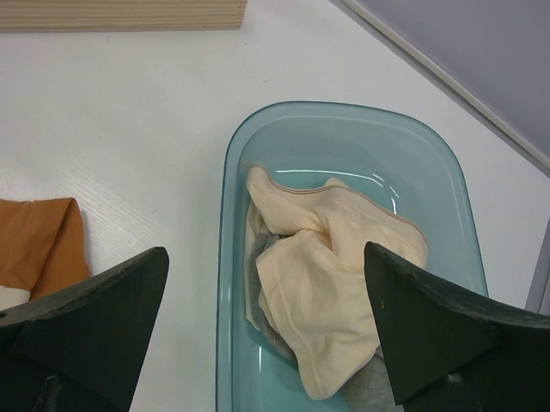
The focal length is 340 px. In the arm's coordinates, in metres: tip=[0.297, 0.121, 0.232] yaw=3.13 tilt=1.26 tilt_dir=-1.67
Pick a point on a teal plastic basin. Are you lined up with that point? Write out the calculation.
Teal plastic basin: at (382, 152)
Spot straight below the gripper: (223, 293)
Gap right in the picture ≈ 0.171 m
Gap up in the picture ≈ 0.161 m
Picture right, in the arm's axes = (cos(yaw), sin(yaw)) = (cos(3.13), sin(3.13)) = (-1.000, 0.012)
Picture up, in the arm's axes = (-sin(yaw), cos(yaw)) = (-0.012, -1.000)
Move = gap right × picture right + gap up × picture up = 0.171 × (-1.000, 0.012) + 0.161 × (-0.012, -1.000) = (-0.173, -0.159) m
New position = tip + move = (0.297, 0.121) + (-0.173, -0.159) = (0.124, -0.038) m
Distance to move = √((-0.173)² + (-0.159)²) = 0.235 m
Lined up (within 0.02 m)? 0.235 ≥ 0.02, so no
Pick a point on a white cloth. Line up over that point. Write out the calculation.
White cloth: at (314, 298)
Spot straight below the gripper: (223, 293)
Gap right in the picture ≈ 0.075 m
Gap up in the picture ≈ -0.003 m
Picture right, in the arm's axes = (cos(yaw), sin(yaw)) = (cos(3.13), sin(3.13)) = (-1.000, 0.012)
Picture up, in the arm's axes = (-sin(yaw), cos(yaw)) = (-0.012, -1.000)
Move = gap right × picture right + gap up × picture up = 0.075 × (-1.000, 0.012) + (-0.003) × (-0.012, -1.000) = (-0.075, 0.004) m
New position = tip + move = (0.297, 0.121) + (-0.075, 0.004) = (0.222, 0.125) m
Distance to move = √((-0.075)² + 0.004²) = 0.075 m
Lined up before moving (within 0.02 m)? 0.075 ≥ 0.02, so no
